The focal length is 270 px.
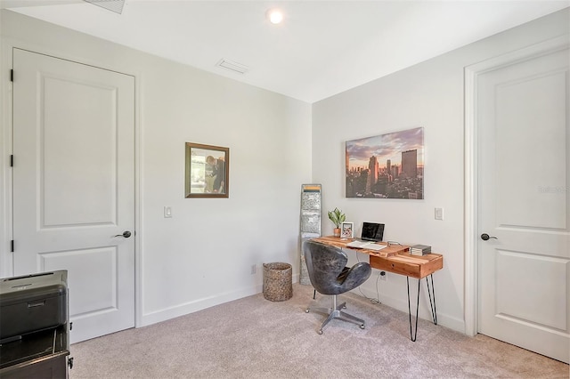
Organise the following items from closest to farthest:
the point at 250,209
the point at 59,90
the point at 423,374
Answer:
the point at 423,374 → the point at 59,90 → the point at 250,209

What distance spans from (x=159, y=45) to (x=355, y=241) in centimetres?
292

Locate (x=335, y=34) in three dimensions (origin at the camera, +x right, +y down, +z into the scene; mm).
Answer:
(443, -1367, 2342)

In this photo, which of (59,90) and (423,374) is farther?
(59,90)

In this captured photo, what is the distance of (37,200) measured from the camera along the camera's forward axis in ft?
7.19

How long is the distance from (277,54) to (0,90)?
2.29 m

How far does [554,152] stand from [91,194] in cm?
389

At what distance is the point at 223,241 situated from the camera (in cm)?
321

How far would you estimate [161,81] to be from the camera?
109 inches

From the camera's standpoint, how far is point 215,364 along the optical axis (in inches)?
80.8

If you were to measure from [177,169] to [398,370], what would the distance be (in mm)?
2685

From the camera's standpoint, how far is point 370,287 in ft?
10.8

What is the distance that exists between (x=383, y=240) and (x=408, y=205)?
528 millimetres

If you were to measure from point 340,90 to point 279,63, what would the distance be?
1.08 metres

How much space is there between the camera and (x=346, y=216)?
11.7 feet

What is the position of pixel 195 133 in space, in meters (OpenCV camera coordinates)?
(-1.01, -0.63, 2.99)

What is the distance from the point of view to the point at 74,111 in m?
2.33

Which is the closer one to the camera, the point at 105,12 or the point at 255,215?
the point at 105,12

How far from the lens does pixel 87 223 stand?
7.89 feet

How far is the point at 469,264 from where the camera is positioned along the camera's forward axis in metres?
2.46

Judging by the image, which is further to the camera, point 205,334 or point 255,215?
point 255,215

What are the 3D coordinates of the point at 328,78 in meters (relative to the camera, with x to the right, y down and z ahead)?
(0.53, -1.36, 3.27)

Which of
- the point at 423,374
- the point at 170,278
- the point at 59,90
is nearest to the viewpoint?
the point at 423,374
